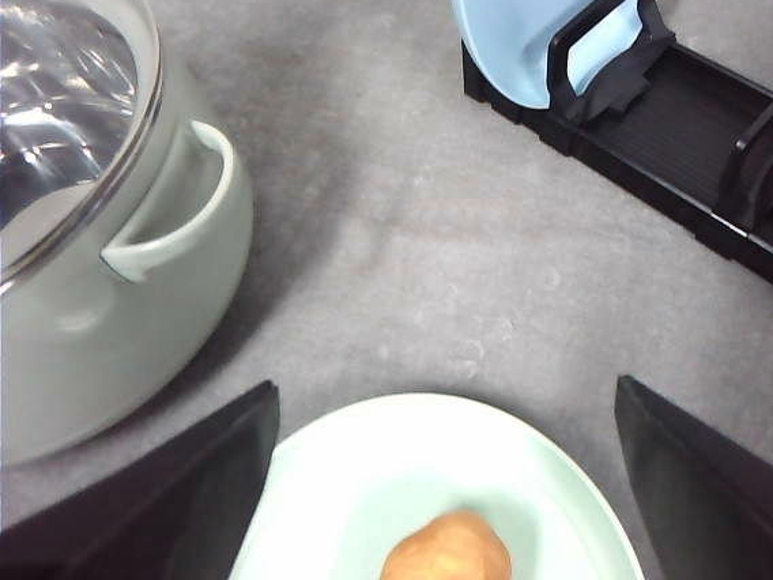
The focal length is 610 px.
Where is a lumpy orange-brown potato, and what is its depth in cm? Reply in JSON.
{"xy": [457, 546], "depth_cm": 24.3}
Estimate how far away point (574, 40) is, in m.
0.36
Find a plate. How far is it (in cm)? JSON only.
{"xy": [368, 474], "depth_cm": 30.4}
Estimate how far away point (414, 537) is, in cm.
25.1
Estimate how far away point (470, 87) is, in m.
0.43
